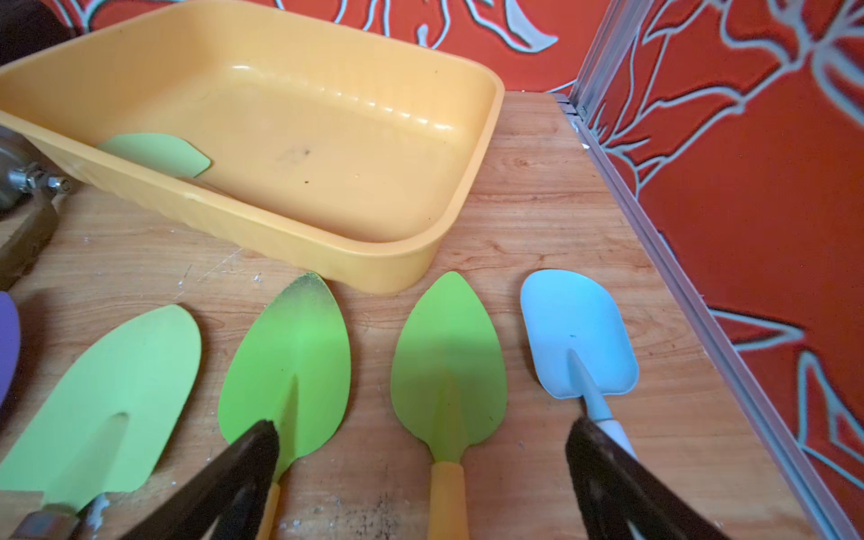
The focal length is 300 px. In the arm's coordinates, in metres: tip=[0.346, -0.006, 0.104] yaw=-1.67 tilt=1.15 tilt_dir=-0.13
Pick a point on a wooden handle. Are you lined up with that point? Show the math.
Wooden handle: at (448, 512)
Where the gripper would land if lowered vertically: (412, 474)
Error right in the image ≈ 0.017 m
Error up in the image ≈ -0.015 m
Image right, in the arm's axes = (cos(yaw), sin(yaw)) = (cos(-1.67), sin(-1.67)) = (-0.099, -0.995)
Image up, in the arm's axes = (-sin(yaw), cos(yaw)) = (0.995, -0.099)
Move = error right · image right + error up · image up = 0.017 · (-0.099, -0.995) + (-0.015) · (0.995, -0.099) = (-0.017, -0.015) m
Goal = tip + move = (0.346, -0.006) + (-0.017, -0.015) = (0.329, -0.021) m
Distance to move = √((-0.017)² + (-0.015)²) = 0.023 m
Lined up (within 0.02 m)? 0.023 ≥ 0.02, so no
